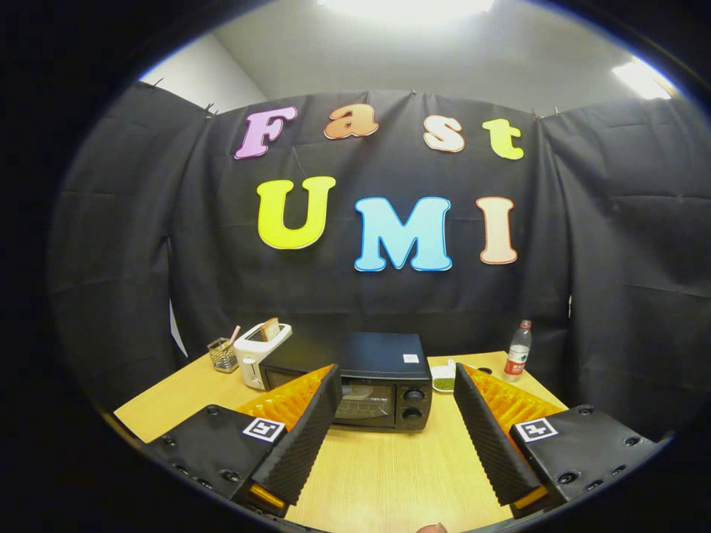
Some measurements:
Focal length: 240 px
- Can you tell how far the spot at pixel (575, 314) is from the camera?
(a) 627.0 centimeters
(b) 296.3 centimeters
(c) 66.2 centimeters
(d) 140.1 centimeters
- c
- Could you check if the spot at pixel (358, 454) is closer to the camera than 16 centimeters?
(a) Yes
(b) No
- b
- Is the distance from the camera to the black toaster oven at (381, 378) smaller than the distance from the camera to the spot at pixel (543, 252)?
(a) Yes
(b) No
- a
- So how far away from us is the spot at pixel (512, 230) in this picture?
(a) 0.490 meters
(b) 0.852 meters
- b
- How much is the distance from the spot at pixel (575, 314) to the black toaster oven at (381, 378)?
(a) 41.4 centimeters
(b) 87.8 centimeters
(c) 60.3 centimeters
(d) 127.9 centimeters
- b
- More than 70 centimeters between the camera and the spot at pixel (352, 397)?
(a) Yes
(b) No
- b
